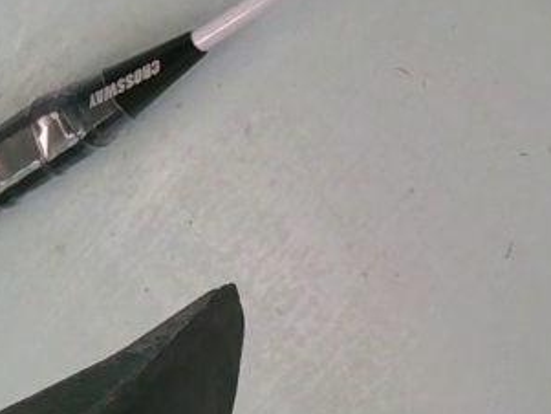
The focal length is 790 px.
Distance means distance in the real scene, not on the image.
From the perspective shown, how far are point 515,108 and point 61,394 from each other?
191mm

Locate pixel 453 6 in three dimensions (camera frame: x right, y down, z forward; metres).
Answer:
(0.058, -0.065, 0.251)

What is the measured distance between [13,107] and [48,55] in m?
0.025

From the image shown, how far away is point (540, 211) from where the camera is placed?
0.255m

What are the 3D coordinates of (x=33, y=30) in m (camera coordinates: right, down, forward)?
(-0.084, -0.063, 0.303)

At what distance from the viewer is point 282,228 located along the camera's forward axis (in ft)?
0.945

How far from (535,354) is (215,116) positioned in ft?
0.462

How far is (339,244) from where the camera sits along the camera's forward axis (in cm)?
28.2

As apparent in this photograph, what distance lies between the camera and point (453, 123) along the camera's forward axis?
259 mm

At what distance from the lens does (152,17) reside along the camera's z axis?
287 mm

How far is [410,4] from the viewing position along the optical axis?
25.5 centimetres

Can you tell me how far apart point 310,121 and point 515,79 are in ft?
0.235

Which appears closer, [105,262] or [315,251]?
[315,251]

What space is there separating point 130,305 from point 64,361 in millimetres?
40

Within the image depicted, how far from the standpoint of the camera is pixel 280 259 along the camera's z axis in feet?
0.955

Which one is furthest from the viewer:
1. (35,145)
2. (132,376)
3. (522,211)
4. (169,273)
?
(169,273)

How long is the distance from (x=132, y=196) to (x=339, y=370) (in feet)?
0.327

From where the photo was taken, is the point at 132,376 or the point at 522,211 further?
the point at 522,211

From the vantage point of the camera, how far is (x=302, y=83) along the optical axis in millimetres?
273

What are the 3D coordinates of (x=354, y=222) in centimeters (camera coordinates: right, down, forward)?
(2.8, 0.5, 27.9)

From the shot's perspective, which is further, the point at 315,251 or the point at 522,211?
the point at 315,251

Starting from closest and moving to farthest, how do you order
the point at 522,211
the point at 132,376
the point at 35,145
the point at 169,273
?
the point at 132,376
the point at 522,211
the point at 35,145
the point at 169,273

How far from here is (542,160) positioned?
25.2 centimetres
